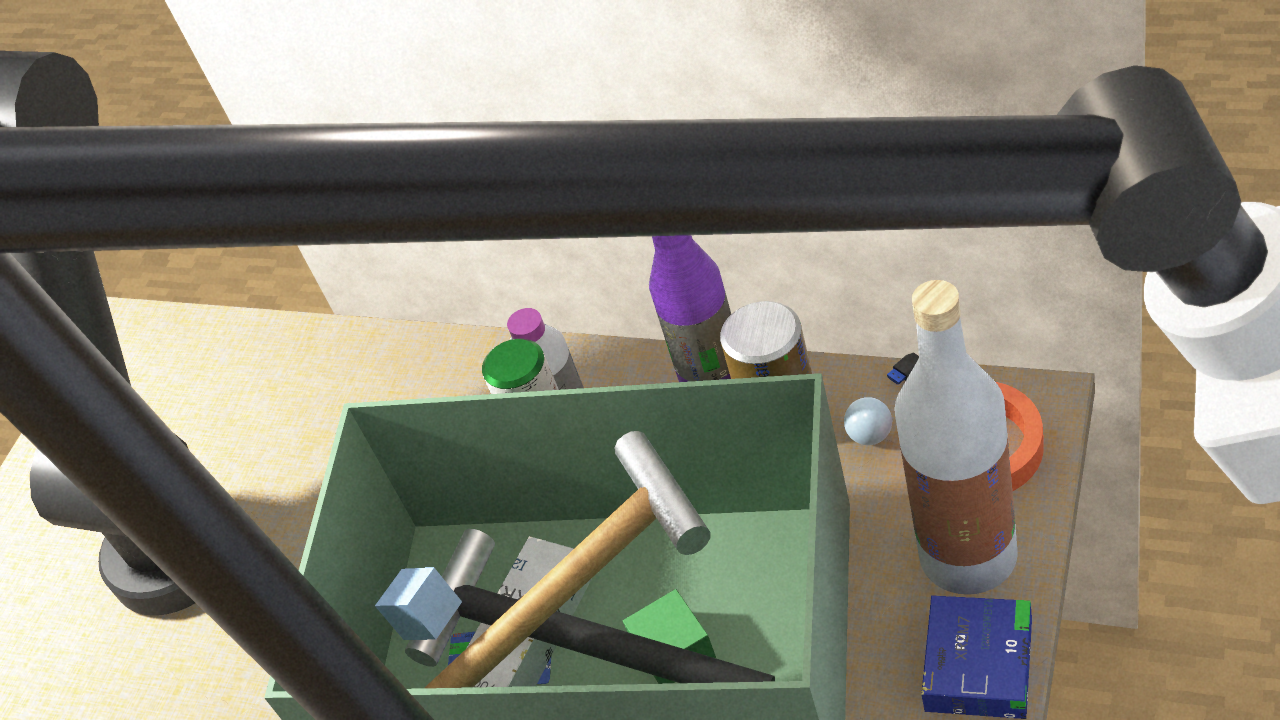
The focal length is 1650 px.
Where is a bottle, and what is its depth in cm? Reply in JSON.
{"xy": [955, 453], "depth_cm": 113.0}
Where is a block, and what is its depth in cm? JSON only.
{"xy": [418, 604], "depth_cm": 121.6}
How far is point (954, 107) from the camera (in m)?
1.59
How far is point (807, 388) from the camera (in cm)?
122.5
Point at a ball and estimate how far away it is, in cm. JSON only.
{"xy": [868, 421], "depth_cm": 134.9}
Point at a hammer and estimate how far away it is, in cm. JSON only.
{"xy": [569, 629], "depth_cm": 124.2}
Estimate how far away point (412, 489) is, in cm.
138.0
